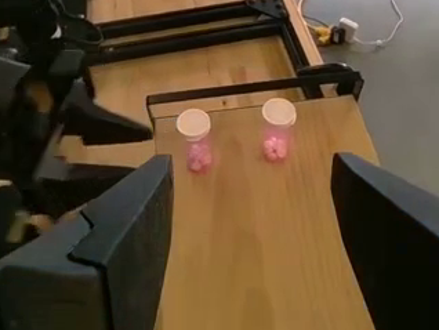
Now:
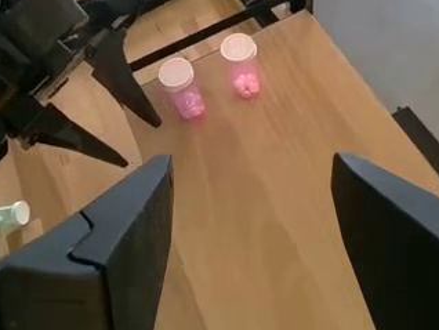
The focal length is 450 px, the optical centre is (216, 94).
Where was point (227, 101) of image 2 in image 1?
[251, 157]
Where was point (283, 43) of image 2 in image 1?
[321, 121]
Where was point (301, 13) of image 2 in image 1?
[347, 97]
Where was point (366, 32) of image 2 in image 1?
[402, 130]
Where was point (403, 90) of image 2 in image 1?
hidden
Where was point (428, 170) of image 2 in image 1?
hidden
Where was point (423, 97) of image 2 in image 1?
out of view
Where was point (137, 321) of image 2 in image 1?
on the gripper
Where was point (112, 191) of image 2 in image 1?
on the gripper
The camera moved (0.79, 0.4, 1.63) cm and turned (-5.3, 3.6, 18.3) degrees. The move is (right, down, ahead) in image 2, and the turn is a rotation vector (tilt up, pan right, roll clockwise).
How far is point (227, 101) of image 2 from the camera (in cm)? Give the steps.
In image 1: (251, 157)
Lens distortion: small
Corrected for the turn = (251, 157) rotated by (5.3, -3.6, -18.3) degrees = (234, 106)
Disparity in x = 234 - 227 = 7 px, too small to triangulate
Depth ~ 38.8 cm
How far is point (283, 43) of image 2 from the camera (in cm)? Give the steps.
In image 1: (321, 121)
Lens distortion: small
Corrected for the turn = (321, 121) rotated by (5.3, -3.6, -18.3) degrees = (289, 50)
Disparity in y = 50 - 43 = 7 px, too small to triangulate
Depth ~ 40.8 cm
